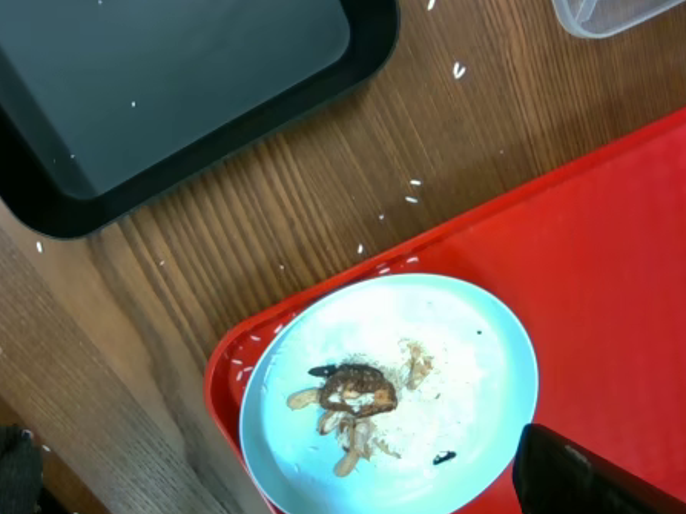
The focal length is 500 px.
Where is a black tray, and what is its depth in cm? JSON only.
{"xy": [66, 194], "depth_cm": 25.2}
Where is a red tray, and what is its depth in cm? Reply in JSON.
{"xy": [616, 249], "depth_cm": 30.4}
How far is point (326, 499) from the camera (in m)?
0.329
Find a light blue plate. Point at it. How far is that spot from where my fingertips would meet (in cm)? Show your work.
Where the fingertips would meet: pixel (272, 450), depth ≈ 9.5 cm
Light blue plate: pixel (379, 502), depth ≈ 33.6 cm
Forward = object depth − fingertip depth = 33.6 − 9.5 = 24.1 cm
Right of the fingertips ≈ 7.0 cm
Down from the fingertips ≈ 12.1 cm
Straight-line distance = √(forward² + right² + down²) = √(24.1² + 7.0² + 12.1²) = 27.9 cm
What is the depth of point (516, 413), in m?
0.314
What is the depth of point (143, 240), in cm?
26.9
